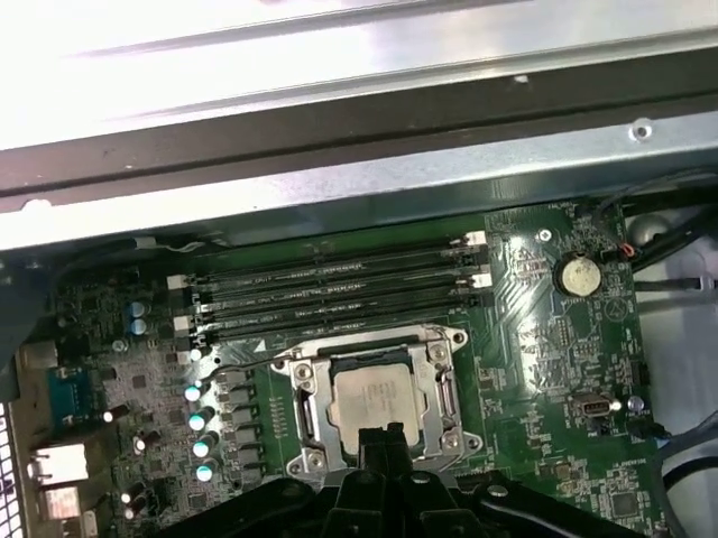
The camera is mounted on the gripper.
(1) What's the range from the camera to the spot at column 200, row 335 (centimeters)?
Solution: Close to 22.3 centimeters.
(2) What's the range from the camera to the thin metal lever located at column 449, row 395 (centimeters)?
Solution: Close to 22.5 centimeters.
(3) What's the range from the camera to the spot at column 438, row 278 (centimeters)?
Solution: Close to 22.9 centimeters.
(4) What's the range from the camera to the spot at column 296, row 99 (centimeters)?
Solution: Close to 25.9 centimeters.
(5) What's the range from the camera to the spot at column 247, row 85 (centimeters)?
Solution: Close to 25.7 centimeters.
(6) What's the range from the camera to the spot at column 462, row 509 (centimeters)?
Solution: Close to 9.5 centimeters.
